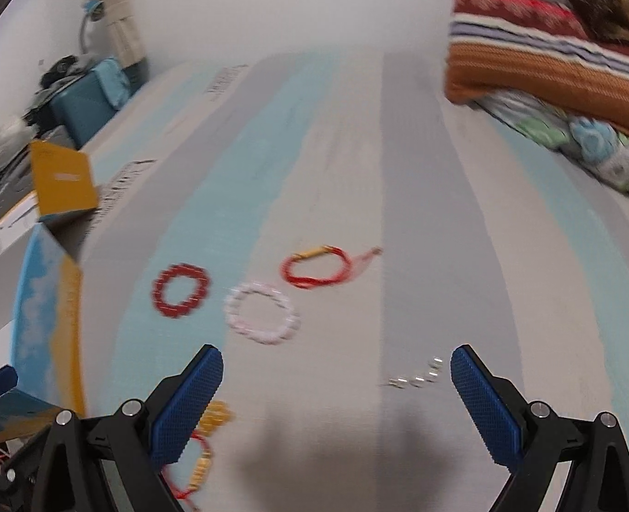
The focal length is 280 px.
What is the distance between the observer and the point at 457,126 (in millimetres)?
538

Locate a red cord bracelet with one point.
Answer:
[317, 265]

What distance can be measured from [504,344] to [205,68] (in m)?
1.221

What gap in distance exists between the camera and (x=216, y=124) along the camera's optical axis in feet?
1.968

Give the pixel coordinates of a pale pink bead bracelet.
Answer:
(262, 312)

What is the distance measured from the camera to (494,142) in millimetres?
497

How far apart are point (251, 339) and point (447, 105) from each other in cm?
71.9

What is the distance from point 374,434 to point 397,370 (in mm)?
62

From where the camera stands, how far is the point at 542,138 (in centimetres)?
50.0

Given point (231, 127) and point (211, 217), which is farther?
point (231, 127)

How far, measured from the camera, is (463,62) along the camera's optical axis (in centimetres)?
51.7

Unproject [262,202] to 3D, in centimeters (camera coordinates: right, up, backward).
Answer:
(-7.4, 7.5, -38.8)

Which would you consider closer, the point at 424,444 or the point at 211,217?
the point at 424,444

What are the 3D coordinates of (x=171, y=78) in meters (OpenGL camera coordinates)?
(-0.586, 0.710, -0.869)

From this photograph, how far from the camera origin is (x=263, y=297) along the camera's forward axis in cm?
28.6

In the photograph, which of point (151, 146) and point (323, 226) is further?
point (151, 146)

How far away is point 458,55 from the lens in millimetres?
517

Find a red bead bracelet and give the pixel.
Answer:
[181, 291]

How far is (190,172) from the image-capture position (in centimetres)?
46.8

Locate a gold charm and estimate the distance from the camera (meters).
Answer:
(201, 450), 0.195 meters

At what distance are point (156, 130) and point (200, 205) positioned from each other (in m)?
0.453

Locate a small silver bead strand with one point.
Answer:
[418,380]
